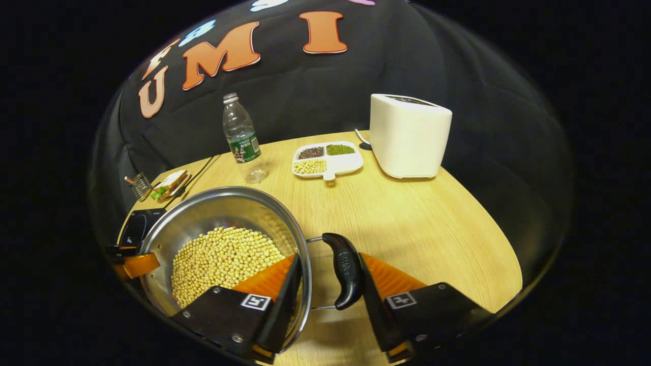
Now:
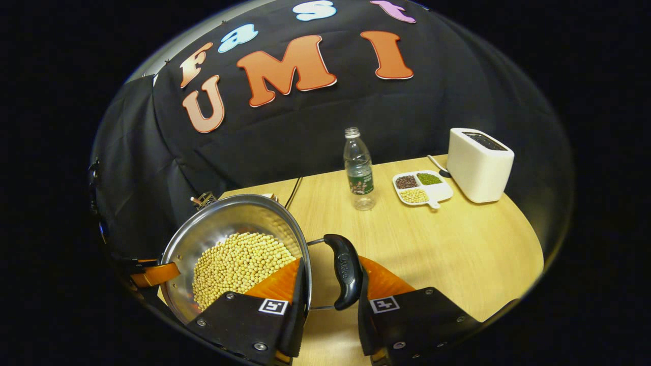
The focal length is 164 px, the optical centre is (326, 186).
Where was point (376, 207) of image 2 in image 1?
[266, 180]
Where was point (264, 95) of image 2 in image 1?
[195, 78]
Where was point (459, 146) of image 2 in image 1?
[379, 111]
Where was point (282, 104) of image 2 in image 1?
[209, 85]
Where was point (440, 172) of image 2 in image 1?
[361, 144]
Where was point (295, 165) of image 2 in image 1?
[217, 144]
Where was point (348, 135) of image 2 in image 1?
[226, 100]
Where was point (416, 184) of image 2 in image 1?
[321, 155]
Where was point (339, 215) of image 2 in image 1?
hidden
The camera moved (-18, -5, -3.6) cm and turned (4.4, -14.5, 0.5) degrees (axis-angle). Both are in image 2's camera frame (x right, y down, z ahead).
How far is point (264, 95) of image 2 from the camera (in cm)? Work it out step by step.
Same point in image 1: (195, 78)
Lens distortion: too large to triangulate
Depth ≈ 52.4 cm
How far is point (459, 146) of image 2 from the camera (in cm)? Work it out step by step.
Same point in image 1: (379, 111)
Lens distortion: too large to triangulate
Depth ≈ 32.5 cm
